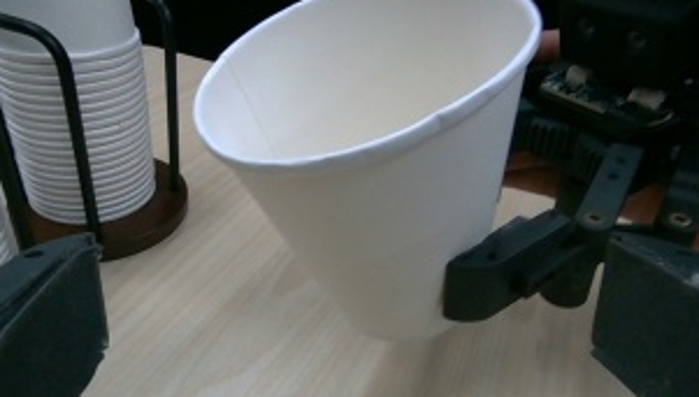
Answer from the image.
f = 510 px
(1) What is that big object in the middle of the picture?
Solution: A white paper cup
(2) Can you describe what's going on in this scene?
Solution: A black robotic gripper is at the side of a tilted, empty white paper cup above a light wood-grain table. On the left, a stack of similar white cups stands in a dark wire holder with a brown base. Dark gripper fingers also show at the lower left and right edges.
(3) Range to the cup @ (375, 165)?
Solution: 0.100 metres
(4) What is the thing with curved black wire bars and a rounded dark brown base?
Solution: A cup holder
